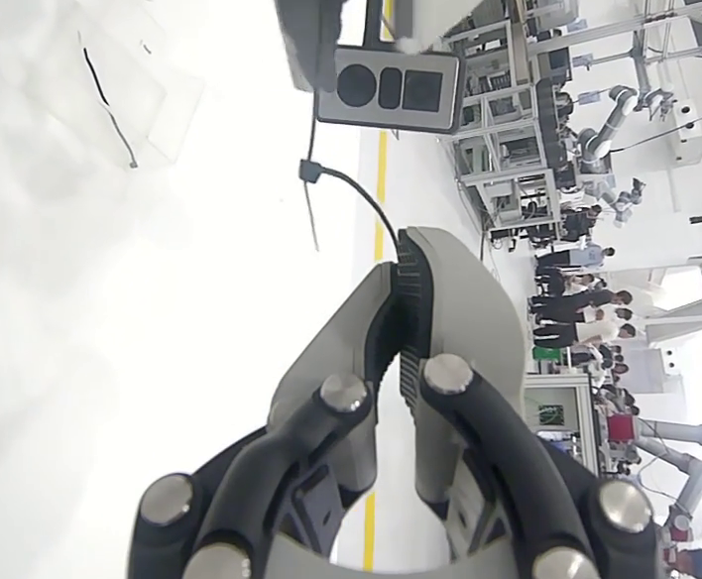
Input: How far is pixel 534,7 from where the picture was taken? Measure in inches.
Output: That's 178.3 in.
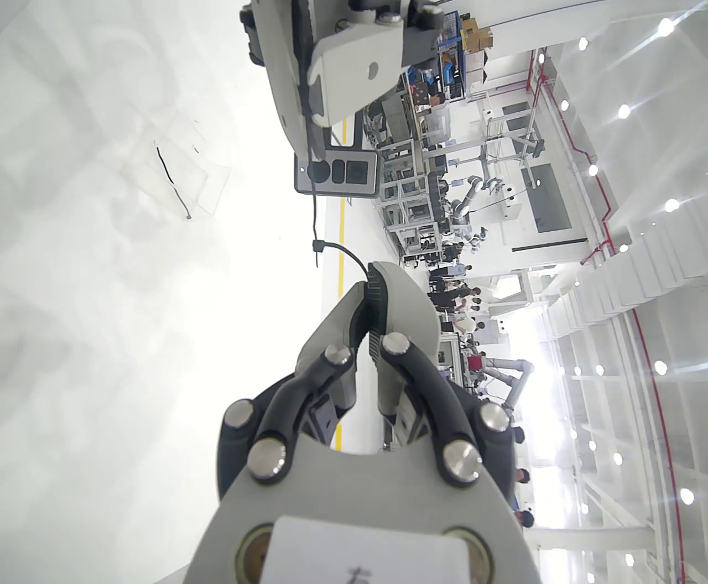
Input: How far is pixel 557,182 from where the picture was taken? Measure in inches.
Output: That's 255.7 in.
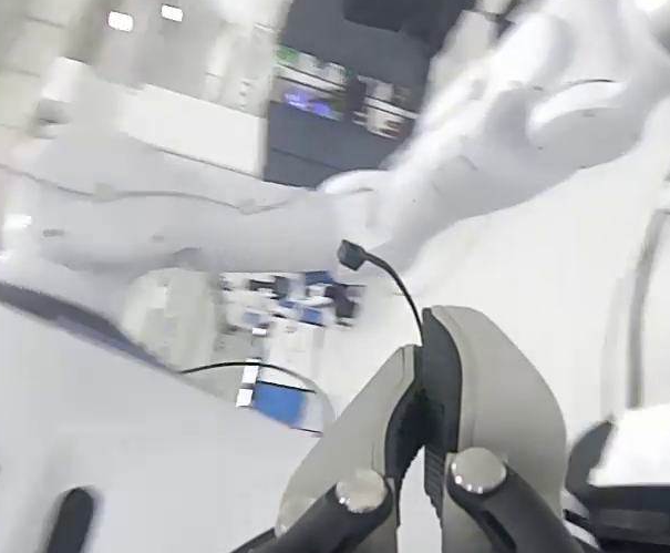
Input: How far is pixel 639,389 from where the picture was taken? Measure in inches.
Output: That's 53.4 in.
